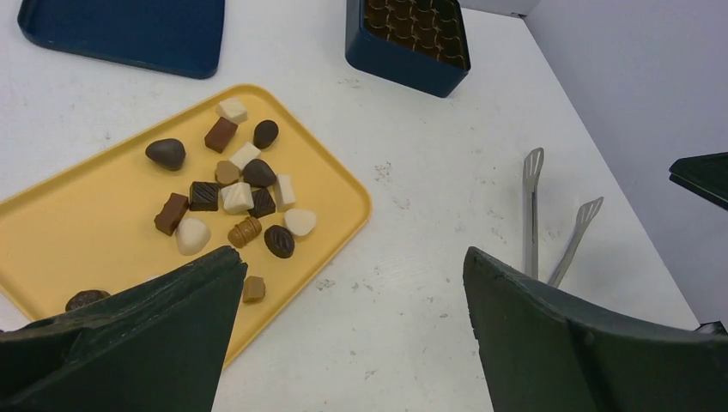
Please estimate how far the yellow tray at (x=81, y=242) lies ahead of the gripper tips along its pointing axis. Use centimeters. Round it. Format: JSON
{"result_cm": 9}

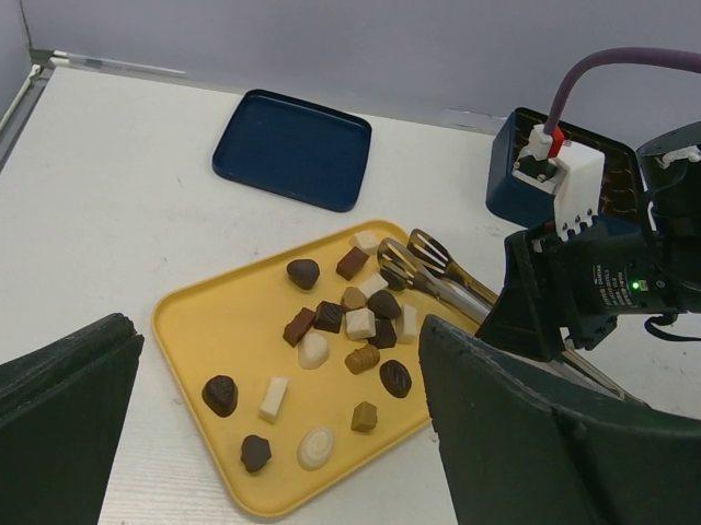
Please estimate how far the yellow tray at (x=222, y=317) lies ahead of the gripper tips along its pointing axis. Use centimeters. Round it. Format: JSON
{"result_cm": 17}

